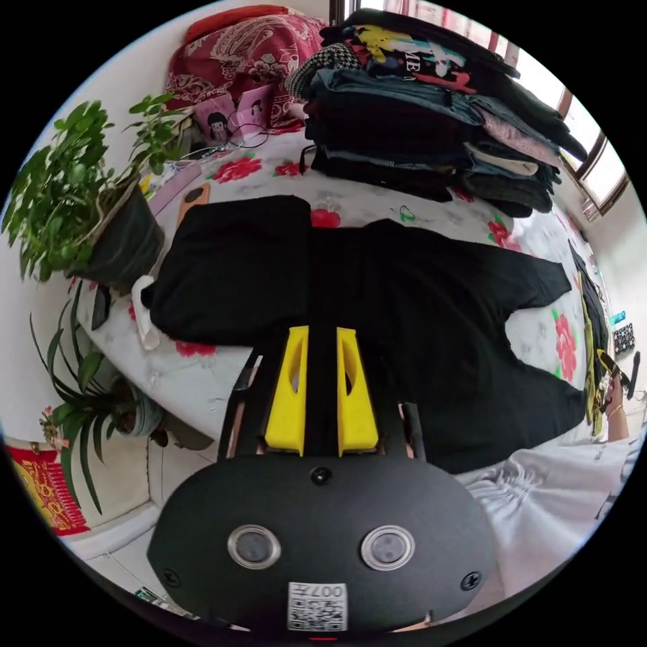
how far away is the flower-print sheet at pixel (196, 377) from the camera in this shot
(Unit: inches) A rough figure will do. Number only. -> 8
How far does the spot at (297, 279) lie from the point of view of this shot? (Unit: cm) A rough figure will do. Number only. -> 24
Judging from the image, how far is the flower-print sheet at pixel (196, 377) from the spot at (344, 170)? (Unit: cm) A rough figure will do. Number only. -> 45
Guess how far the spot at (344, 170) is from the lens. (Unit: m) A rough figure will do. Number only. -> 0.30
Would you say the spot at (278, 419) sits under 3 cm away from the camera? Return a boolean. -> False
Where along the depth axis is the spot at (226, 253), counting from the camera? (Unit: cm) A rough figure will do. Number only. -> 24
